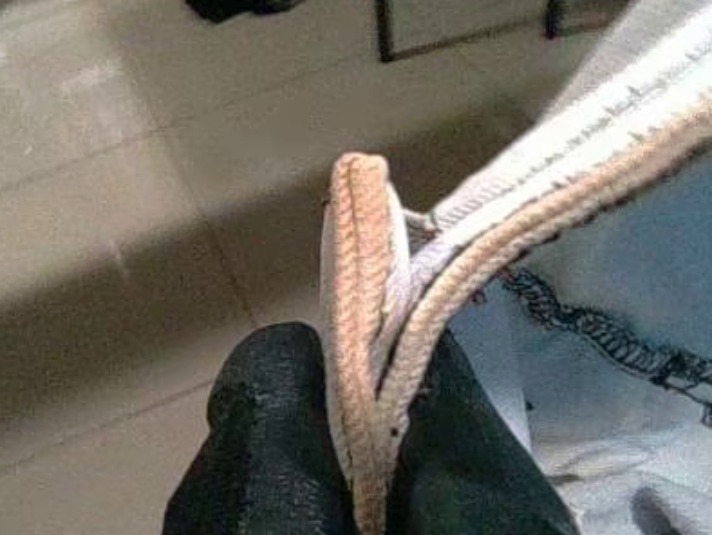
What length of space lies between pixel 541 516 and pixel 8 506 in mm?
926

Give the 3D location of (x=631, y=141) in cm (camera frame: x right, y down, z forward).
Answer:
(2.4, -1.1, 6.7)

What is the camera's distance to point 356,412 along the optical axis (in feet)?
0.211

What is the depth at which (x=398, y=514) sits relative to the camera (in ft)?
0.203

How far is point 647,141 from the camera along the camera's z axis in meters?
0.066

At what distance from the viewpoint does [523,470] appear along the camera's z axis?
6.1 centimetres

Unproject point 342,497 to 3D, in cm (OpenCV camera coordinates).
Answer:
(-0.1, 2.0, 6.2)

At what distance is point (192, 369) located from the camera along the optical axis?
93.3cm

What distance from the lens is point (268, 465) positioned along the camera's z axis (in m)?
0.061

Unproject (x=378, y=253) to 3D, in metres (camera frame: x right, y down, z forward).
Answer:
(0.002, -0.001, 0.068)

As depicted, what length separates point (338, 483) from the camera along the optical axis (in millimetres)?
63

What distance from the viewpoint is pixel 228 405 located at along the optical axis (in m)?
0.069

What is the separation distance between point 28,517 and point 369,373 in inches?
35.46

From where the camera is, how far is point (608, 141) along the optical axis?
0.229ft
